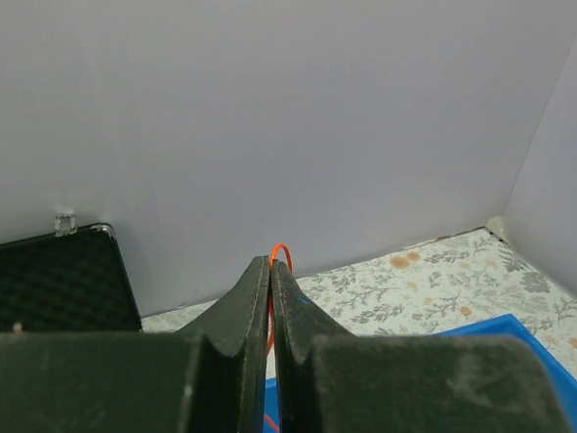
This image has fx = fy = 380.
Work out how far the point at x=39, y=210 is from the camera's viewpoint. Give it in inches. 20.6 inches.
Please report the distance between the lens and the point at x=253, y=146. Give it in inches. 23.4 inches.
Range to the point at x=317, y=114? Give it in inches. 23.9 inches.
The point at x=243, y=154 and the point at x=436, y=293: which of them is farther from the lens? The point at x=436, y=293.
